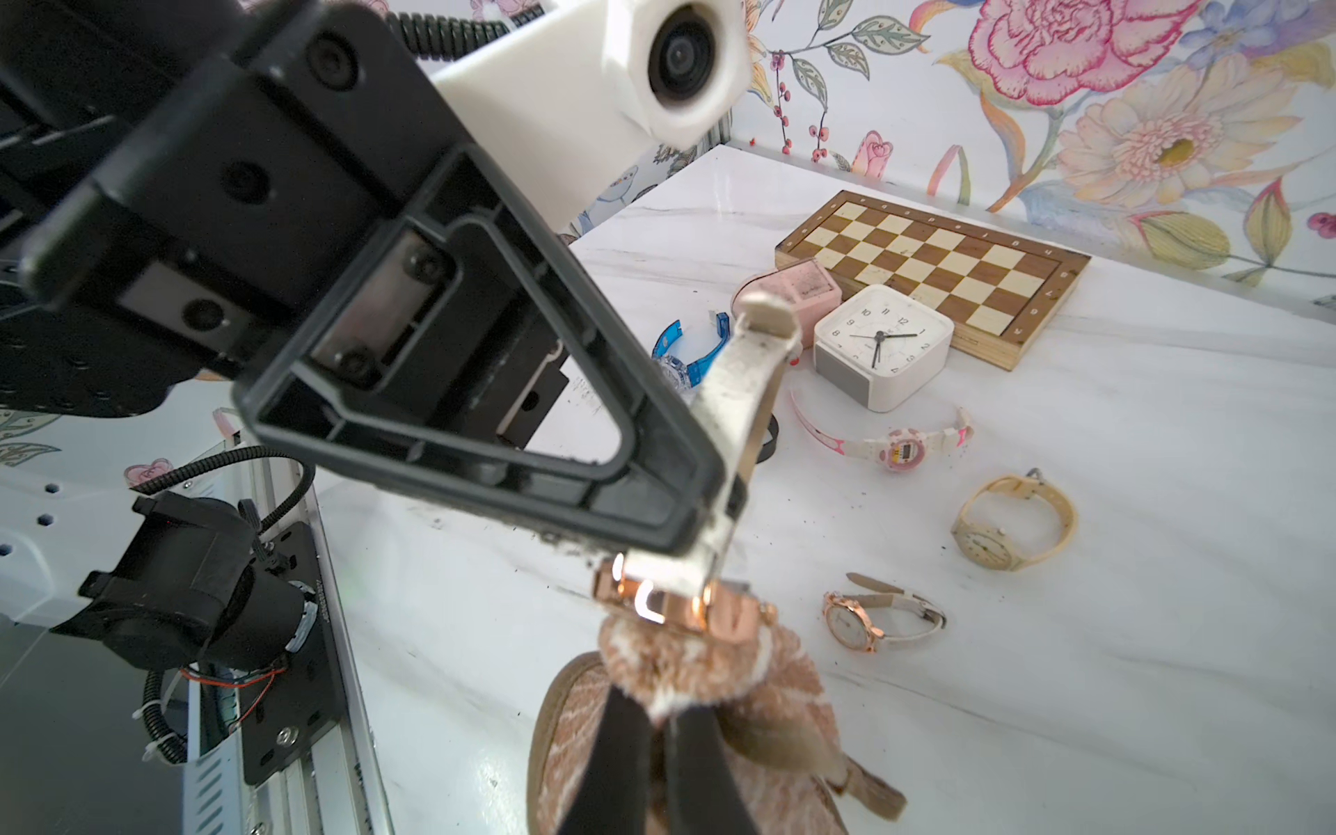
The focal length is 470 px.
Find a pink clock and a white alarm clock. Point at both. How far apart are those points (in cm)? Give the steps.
Pink clock: at (804, 285), depth ≈ 42.7 cm
White alarm clock: at (884, 337), depth ≈ 39.4 cm
Gap across the image ≈ 7.4 cm
Depth gap = 42.7 − 39.4 = 3.3 cm
Distance = √(gap across the image² + depth gap²) = √(7.4² + 3.3²) = 8.1 cm
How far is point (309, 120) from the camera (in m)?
0.07
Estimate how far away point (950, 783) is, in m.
0.25
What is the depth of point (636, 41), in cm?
9.9
